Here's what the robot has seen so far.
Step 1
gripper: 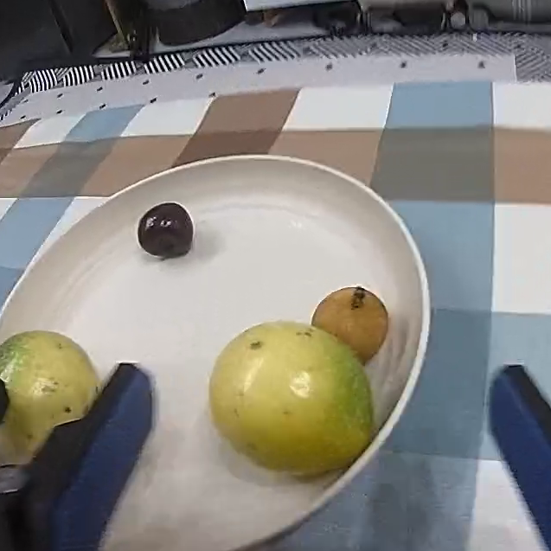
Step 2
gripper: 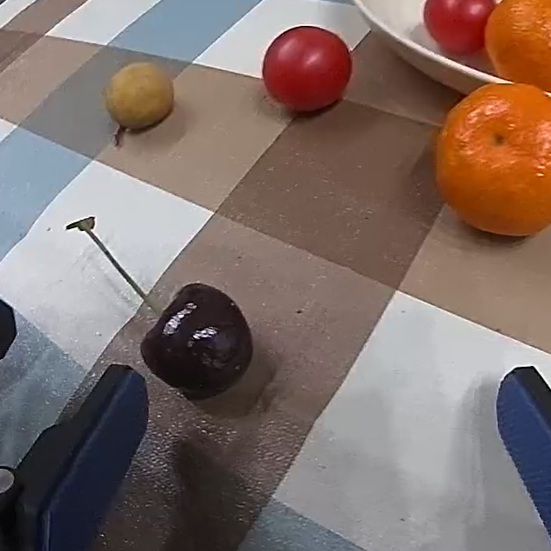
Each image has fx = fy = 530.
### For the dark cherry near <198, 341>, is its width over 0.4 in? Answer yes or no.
yes

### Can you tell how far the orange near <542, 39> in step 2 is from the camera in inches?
5.9 in

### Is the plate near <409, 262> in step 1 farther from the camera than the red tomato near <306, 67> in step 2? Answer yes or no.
yes

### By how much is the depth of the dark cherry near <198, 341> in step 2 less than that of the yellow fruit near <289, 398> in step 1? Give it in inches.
1.0 in

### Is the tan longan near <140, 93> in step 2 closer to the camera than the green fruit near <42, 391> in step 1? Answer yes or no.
no

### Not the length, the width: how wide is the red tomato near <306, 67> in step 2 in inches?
1.2 in

